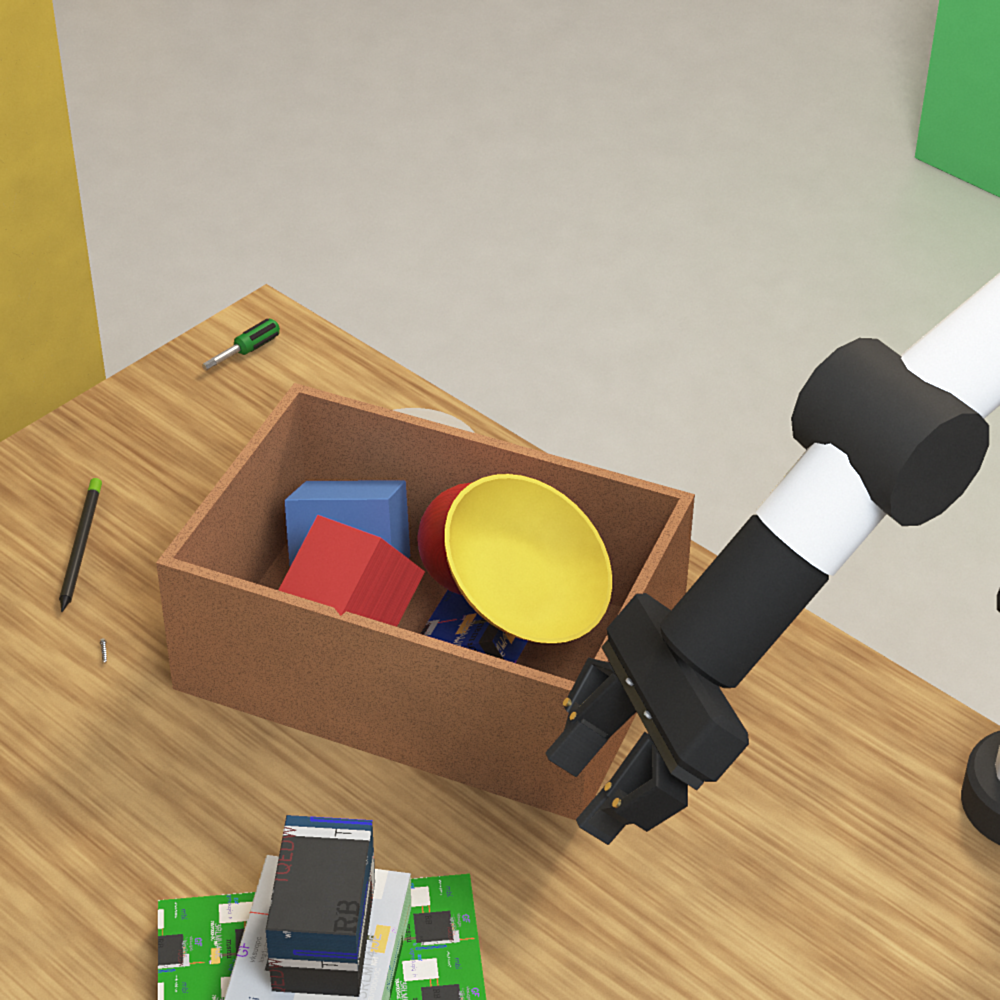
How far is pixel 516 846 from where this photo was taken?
143.0cm

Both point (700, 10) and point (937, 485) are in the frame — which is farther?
point (700, 10)

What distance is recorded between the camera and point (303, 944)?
1.247m

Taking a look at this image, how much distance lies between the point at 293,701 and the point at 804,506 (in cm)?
53.1

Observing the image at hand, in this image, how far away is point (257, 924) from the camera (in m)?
1.315

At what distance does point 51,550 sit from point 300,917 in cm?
48.2

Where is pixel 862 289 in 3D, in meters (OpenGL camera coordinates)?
(0.479, 0.278, -2.953)

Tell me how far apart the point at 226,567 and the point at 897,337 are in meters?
1.532

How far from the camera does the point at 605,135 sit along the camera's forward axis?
3.222 metres

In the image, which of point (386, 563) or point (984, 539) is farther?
point (984, 539)

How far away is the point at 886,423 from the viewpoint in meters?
1.031

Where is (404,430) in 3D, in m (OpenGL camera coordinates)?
(-0.067, 0.049, -1.561)

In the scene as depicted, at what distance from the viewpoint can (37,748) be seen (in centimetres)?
148.8

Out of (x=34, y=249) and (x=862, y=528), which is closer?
(x=862, y=528)

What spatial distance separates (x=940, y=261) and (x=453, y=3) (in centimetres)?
94.5

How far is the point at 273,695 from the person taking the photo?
1489 mm

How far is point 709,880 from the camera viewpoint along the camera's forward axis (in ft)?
4.630
